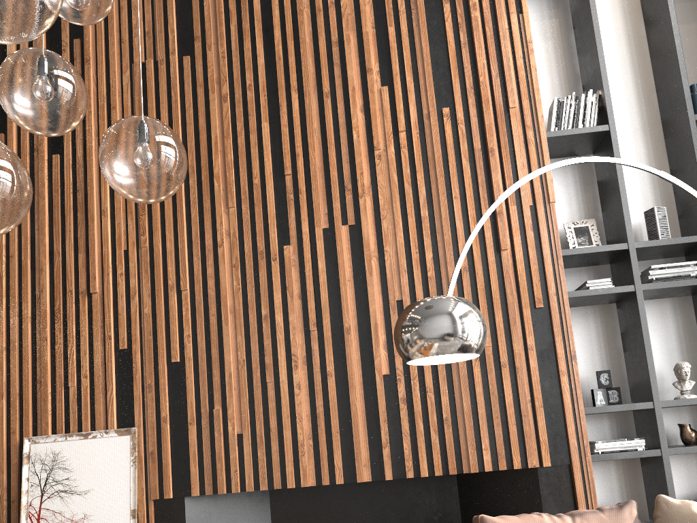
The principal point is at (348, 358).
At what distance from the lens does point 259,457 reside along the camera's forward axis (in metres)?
3.64

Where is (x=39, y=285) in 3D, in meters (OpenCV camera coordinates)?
(-2.02, -0.48, 3.90)

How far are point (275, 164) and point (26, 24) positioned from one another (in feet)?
9.56

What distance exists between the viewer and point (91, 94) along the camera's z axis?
4028 millimetres

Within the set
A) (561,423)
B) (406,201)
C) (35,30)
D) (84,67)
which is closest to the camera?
(35,30)

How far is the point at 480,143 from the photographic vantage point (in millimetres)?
3830

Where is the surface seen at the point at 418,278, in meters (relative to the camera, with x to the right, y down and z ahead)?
(0.44, -0.50, 3.71)

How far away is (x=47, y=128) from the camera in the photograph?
172 cm

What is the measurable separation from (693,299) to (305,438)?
9.16 feet

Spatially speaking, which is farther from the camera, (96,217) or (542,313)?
(96,217)

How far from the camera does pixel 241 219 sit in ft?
12.7

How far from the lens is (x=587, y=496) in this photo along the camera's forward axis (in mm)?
3478

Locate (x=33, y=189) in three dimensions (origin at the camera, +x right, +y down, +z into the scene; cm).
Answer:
(-212, -114, 401)

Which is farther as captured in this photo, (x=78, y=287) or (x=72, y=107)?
(x=78, y=287)

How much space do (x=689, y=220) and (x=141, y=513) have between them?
4.05 meters

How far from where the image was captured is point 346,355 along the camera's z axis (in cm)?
370

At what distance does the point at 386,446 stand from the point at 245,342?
1093 mm

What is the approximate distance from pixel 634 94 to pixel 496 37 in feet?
3.86

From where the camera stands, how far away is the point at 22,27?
3.54 feet

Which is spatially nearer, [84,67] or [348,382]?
[348,382]

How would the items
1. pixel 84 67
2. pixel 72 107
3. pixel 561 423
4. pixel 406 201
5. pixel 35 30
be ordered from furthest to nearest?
pixel 84 67, pixel 406 201, pixel 561 423, pixel 72 107, pixel 35 30

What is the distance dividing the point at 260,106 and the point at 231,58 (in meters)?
0.41

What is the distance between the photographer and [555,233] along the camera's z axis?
3.70 metres
